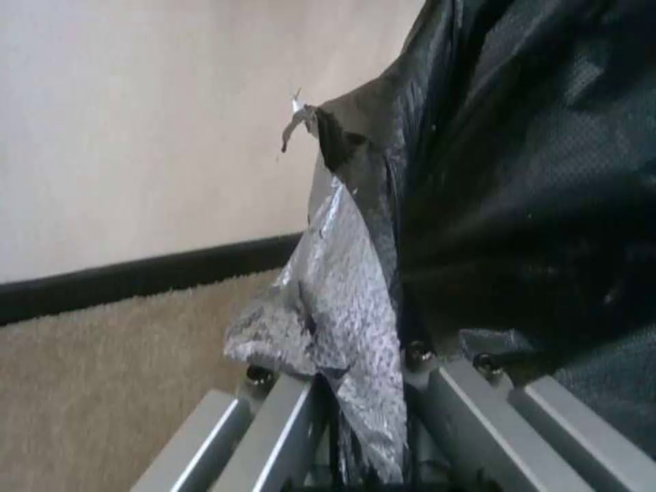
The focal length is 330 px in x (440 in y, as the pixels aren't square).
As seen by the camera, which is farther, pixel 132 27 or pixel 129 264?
pixel 129 264

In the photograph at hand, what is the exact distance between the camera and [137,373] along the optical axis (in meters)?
0.45

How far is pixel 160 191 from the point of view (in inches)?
17.01

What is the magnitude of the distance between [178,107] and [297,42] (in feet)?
0.49

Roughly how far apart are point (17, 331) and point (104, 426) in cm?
16.6

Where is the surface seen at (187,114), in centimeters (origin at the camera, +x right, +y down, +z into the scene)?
(-16.5, -11.7, 39.0)

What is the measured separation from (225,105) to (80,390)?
1.076 feet

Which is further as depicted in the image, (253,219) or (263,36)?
(253,219)

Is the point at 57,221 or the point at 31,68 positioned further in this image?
the point at 57,221

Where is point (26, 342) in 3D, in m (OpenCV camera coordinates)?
(-0.399, 0.093, 0.437)

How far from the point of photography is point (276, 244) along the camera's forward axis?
1.834ft

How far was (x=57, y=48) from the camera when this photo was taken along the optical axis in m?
0.31

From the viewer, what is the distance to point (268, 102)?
1.382 ft

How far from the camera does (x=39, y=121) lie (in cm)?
33.6

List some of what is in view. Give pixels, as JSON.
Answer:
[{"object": "trash bag", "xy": [348, 322]}]

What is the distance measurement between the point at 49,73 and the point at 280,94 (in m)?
0.23

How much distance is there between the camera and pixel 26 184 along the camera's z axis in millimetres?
364

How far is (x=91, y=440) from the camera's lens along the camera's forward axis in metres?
0.40
